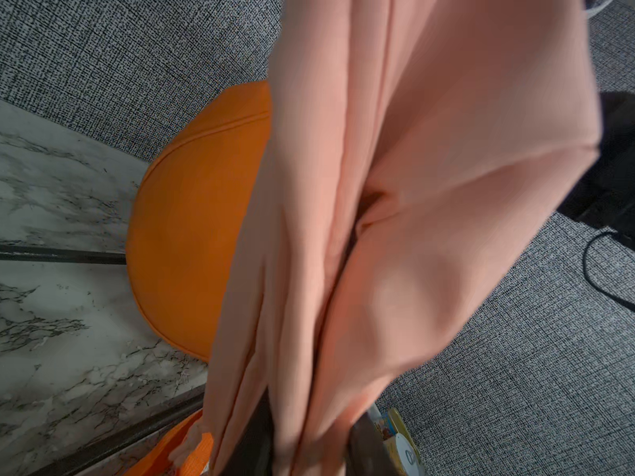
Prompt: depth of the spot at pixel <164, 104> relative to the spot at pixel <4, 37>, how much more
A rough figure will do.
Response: roughly 154 mm

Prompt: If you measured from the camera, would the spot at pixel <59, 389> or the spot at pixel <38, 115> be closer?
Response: the spot at pixel <59, 389>

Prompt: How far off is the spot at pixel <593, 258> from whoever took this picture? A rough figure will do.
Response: roughly 569 mm

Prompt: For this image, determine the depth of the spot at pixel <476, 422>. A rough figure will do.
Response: roughly 610 mm

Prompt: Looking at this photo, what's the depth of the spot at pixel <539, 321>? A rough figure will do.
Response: roughly 590 mm

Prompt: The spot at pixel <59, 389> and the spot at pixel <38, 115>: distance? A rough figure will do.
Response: roughly 388 mm

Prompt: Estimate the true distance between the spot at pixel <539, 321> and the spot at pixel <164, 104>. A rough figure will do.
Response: roughly 858 mm

